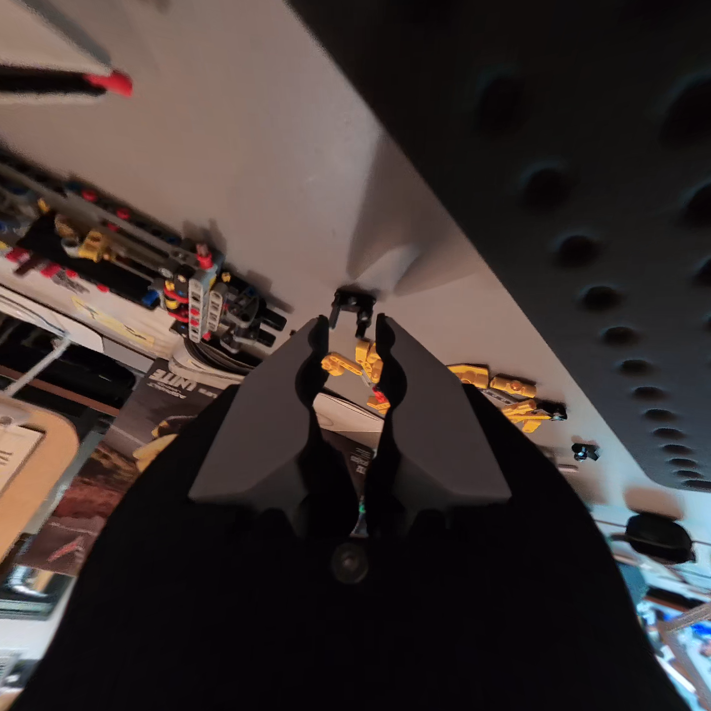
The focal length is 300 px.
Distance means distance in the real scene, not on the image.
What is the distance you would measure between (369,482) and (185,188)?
202 millimetres

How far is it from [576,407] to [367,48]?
216mm

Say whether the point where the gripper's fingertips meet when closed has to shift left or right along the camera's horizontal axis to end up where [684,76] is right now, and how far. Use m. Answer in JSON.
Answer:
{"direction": "right", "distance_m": 0.054}

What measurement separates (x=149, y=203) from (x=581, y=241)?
0.598 feet

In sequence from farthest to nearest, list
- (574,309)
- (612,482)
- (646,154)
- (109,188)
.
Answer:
(612,482) > (109,188) > (574,309) > (646,154)

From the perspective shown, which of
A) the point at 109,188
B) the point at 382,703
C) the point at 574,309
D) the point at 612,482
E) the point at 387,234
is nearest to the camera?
the point at 382,703

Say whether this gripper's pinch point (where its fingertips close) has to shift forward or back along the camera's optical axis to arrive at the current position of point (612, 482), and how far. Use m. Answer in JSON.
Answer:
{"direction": "forward", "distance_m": 0.143}

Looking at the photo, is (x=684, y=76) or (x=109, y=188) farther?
(x=109, y=188)

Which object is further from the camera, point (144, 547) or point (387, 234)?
point (387, 234)

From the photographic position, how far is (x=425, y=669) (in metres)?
0.039

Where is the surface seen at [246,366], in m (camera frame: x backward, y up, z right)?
(-0.287, -0.011, -0.105)

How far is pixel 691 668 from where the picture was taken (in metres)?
0.766

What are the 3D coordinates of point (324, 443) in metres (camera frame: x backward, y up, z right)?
(-0.496, -0.147, -0.051)

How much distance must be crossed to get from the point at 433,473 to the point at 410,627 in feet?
0.098

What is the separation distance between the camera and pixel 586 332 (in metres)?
0.105

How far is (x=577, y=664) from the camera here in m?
0.040

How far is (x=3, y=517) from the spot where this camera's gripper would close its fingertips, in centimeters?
52.4

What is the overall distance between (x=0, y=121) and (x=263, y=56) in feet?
0.466

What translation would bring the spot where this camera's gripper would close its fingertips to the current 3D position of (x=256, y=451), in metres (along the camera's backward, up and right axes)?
(0.079, -0.038, -0.024)

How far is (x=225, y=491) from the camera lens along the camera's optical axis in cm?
6.4

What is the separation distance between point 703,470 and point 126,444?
0.538 m

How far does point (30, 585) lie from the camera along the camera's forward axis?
9.344ft

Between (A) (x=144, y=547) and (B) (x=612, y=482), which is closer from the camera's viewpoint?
(A) (x=144, y=547)

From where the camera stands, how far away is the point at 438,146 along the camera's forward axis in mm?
71

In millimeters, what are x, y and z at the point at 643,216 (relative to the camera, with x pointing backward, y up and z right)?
(-68, 32, 66)

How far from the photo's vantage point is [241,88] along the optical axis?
90mm

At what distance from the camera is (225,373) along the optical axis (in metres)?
0.281
